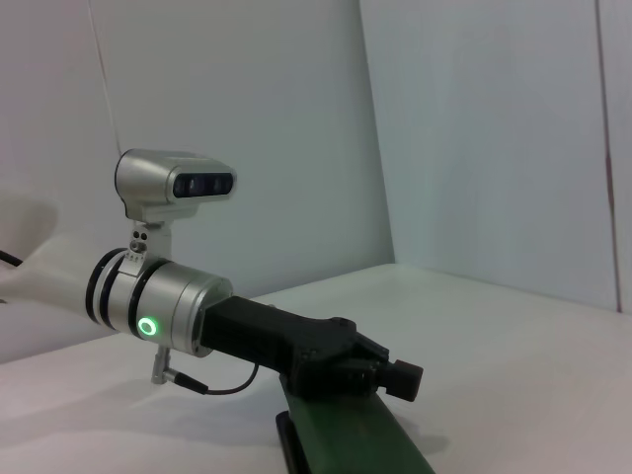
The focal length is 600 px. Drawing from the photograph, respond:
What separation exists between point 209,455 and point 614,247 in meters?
0.442

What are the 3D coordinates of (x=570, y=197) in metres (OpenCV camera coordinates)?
(0.264, -0.043, 0.642)

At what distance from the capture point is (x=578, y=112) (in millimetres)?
608

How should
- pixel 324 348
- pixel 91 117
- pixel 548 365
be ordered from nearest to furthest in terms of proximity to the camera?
pixel 324 348 < pixel 548 365 < pixel 91 117

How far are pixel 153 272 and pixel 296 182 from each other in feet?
1.555

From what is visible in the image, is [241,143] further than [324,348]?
Yes

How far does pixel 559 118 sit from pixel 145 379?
50.3 cm

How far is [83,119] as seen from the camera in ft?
2.385

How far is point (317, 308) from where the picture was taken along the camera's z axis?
0.776m

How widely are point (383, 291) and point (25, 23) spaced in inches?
21.39

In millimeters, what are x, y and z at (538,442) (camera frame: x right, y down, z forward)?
(148, 140, 415)

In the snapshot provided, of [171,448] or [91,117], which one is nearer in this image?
[171,448]

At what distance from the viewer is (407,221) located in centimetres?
91.8

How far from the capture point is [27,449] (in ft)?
1.613

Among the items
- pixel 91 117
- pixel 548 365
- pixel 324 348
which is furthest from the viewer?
pixel 91 117

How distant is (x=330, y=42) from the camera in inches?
34.77

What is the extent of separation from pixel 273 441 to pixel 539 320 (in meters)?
0.332

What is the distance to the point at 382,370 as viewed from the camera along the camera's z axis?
41.0 cm

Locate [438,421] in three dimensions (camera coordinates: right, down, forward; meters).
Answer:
(0.088, 0.139, 0.458)

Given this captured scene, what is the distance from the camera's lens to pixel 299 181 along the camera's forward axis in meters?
0.890

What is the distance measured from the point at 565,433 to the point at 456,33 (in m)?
0.492

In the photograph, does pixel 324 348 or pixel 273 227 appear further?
pixel 273 227

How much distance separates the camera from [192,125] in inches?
31.29
